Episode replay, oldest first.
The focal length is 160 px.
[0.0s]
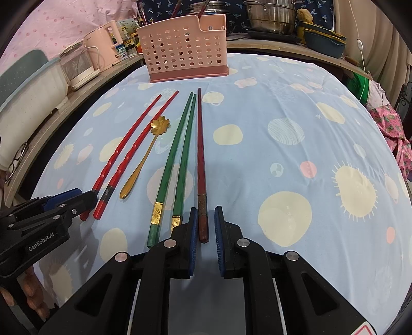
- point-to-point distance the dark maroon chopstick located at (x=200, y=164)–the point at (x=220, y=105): 11.0 centimeters
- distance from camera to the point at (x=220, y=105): 21.5 centimeters
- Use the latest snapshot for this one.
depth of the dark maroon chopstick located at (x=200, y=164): 15.4 centimeters
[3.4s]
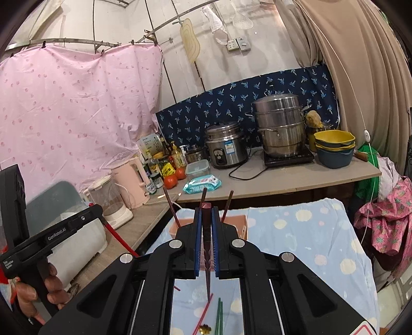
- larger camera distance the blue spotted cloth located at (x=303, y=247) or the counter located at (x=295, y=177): the counter
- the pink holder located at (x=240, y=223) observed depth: 37.8 centimeters
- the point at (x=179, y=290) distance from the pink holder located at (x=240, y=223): 24.1 centimeters
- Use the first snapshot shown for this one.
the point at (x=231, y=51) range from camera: 50.4 centimeters
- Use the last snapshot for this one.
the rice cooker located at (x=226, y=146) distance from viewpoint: 93.6 centimeters
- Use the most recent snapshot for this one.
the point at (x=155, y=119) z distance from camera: 130.4 centimeters
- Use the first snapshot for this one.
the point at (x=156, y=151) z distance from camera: 17.8 centimeters
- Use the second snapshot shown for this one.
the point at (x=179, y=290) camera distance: 33.2 centimeters
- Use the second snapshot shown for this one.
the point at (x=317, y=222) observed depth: 41.5 centimeters
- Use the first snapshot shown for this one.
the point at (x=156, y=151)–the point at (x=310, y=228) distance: 17.5 centimeters
